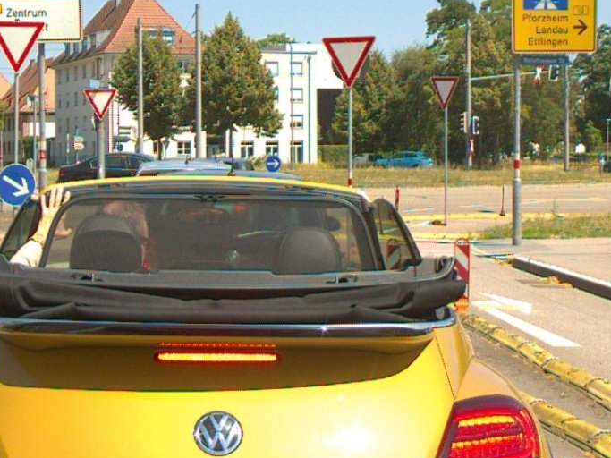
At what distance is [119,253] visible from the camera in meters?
4.59

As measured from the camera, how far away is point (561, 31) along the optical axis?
25.9 m

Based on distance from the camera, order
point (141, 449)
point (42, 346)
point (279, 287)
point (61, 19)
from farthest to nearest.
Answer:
point (61, 19), point (279, 287), point (42, 346), point (141, 449)

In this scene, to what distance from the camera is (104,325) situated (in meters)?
3.63

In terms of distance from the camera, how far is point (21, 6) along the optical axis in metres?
25.0

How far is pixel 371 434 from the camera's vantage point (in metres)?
3.38

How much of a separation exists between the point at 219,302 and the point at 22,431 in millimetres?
630

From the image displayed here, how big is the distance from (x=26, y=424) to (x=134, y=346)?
0.31 metres

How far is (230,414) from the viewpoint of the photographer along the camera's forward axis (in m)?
3.35

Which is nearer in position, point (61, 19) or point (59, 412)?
point (59, 412)

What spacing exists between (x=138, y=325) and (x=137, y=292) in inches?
10.4

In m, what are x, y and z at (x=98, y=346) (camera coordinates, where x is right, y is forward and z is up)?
(-0.49, 3.43, -0.27)

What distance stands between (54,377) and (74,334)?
0.36ft

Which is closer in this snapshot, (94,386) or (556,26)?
(94,386)

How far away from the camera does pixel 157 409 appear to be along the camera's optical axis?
3.35m

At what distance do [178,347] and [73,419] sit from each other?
11.5 inches

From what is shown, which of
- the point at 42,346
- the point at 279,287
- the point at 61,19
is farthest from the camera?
the point at 61,19

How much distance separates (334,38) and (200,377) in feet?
60.5

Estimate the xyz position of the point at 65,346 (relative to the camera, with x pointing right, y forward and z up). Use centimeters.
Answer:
(-58, 347, -27)

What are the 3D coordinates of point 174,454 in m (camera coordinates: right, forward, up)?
(-0.30, 3.27, -0.48)

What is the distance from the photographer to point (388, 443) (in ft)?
10.9

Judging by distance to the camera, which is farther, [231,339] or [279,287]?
[279,287]

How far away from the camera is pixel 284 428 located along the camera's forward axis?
131 inches
